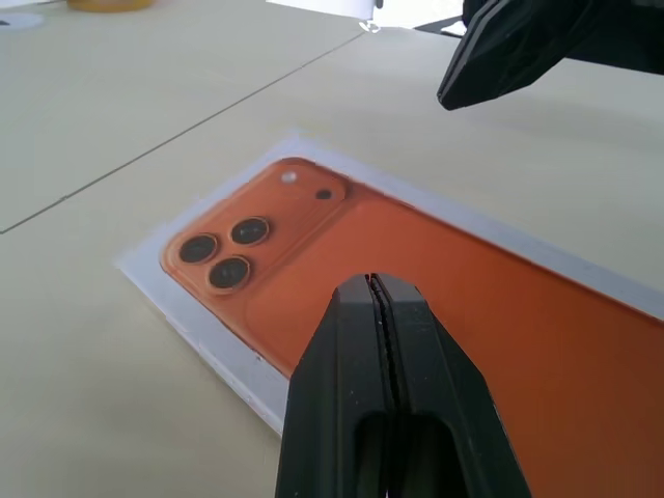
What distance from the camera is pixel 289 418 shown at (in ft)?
0.20

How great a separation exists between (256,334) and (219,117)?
21.9cm

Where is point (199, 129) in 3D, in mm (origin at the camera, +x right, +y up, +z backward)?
(-96, 88, -296)

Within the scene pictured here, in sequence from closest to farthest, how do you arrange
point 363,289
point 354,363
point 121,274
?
point 354,363
point 363,289
point 121,274

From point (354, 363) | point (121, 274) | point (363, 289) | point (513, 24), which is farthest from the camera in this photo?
point (121, 274)

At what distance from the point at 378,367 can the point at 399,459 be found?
1.4cm

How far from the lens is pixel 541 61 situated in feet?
0.44

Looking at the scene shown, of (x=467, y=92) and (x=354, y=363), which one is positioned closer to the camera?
(x=354, y=363)

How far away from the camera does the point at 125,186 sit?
0.779 feet

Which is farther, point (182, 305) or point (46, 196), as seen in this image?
point (46, 196)

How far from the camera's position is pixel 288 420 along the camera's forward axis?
0.199 feet

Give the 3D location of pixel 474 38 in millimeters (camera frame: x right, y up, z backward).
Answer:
(48, 72, -138)

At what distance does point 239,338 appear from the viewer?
0.15 meters

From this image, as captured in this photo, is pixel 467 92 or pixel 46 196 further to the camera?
pixel 46 196

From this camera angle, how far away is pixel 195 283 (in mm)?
166

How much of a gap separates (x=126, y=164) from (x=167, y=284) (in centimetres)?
12.8

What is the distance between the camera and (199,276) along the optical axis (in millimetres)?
168

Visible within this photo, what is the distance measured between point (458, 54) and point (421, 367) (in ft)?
0.41

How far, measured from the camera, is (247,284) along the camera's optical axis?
0.530 ft

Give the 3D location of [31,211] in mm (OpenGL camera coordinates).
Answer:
(-162, 21, -219)

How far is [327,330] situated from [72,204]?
0.691ft

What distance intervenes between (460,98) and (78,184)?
0.708 ft

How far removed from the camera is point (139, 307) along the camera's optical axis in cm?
16.7
